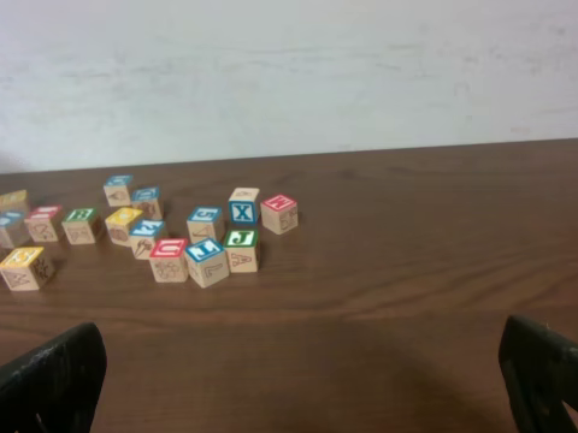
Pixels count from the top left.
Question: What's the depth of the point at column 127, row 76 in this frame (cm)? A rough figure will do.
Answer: The camera is 55 centimeters from the point at column 127, row 76.

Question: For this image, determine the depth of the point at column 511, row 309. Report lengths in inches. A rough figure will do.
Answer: It's about 12 inches away.

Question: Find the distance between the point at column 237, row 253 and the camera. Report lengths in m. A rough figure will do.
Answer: Somewhere near 0.37 meters.

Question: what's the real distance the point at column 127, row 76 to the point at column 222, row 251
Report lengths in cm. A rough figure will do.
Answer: Roughly 35 centimeters.

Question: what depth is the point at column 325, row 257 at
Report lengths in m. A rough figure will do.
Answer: Somewhere near 0.39 meters.

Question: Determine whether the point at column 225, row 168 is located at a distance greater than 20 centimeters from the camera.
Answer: Yes.

